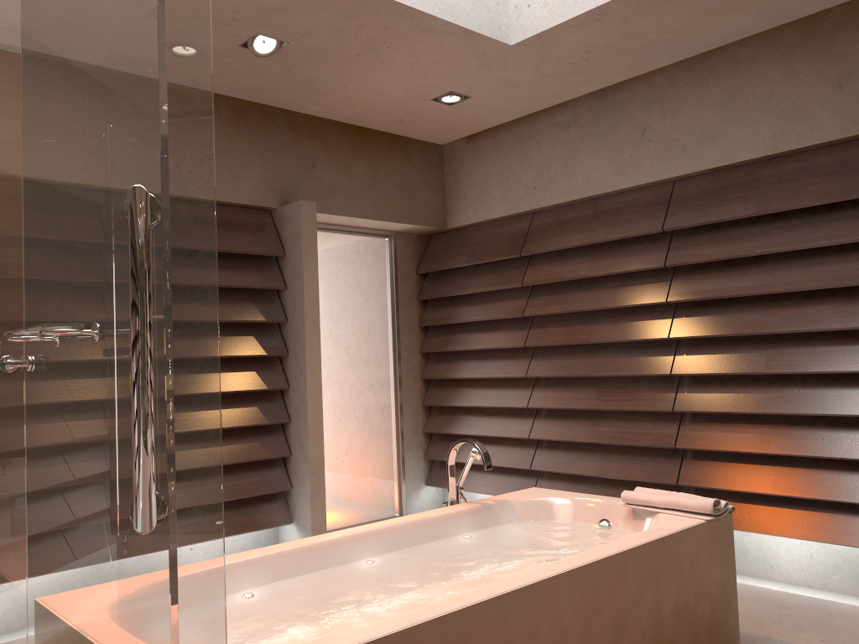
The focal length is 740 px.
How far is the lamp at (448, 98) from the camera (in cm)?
406.0
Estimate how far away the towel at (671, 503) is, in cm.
268.4
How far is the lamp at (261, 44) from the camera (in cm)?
328.7
